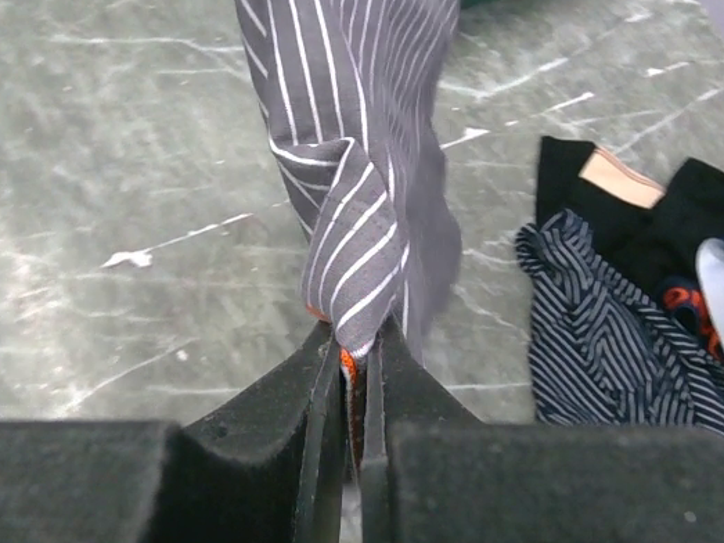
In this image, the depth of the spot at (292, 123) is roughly 13.9 cm.
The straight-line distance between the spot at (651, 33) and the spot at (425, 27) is 47.7 cm.
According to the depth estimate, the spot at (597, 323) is 46.2 cm from the camera.
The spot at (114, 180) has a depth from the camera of 46.8 cm.
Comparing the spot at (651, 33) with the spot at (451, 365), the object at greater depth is the spot at (651, 33).
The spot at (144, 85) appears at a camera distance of 48.8 cm.
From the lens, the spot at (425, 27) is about 18.5 cm away.
